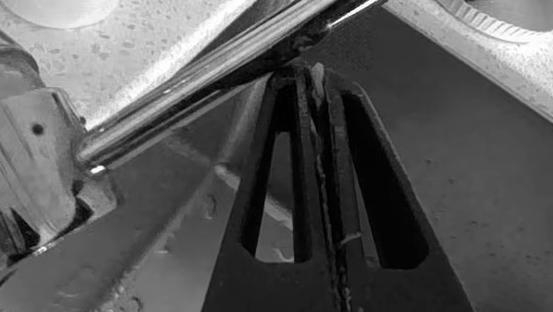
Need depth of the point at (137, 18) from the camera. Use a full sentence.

The point at (137, 18) appears at a camera distance of 26.5 cm.

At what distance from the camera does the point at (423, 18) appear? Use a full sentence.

The distance between the lens and the point at (423, 18) is 35.8 cm.

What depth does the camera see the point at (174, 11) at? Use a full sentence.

The estimated depth of the point at (174, 11) from the camera is 27.8 cm.

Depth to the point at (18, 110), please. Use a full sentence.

The estimated depth of the point at (18, 110) from the camera is 12.6 cm.

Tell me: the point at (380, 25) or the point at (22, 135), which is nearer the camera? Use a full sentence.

Of the point at (380, 25) and the point at (22, 135), the camera is closer to the point at (22, 135).

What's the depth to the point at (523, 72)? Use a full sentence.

The camera depth at the point at (523, 72) is 35.2 cm.

